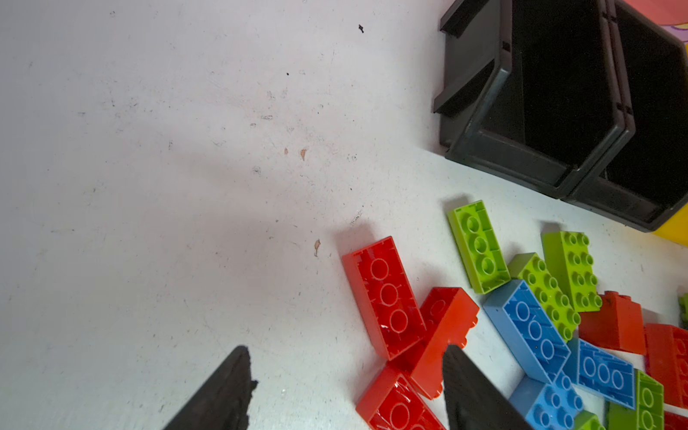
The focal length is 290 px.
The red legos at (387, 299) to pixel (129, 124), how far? ~19.2 centimetres
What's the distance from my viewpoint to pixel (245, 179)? ~19.4 centimetres
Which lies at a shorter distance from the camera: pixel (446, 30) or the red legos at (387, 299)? the red legos at (387, 299)
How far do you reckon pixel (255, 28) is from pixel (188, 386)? ~22.8 centimetres
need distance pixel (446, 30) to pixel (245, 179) ~24.0 centimetres
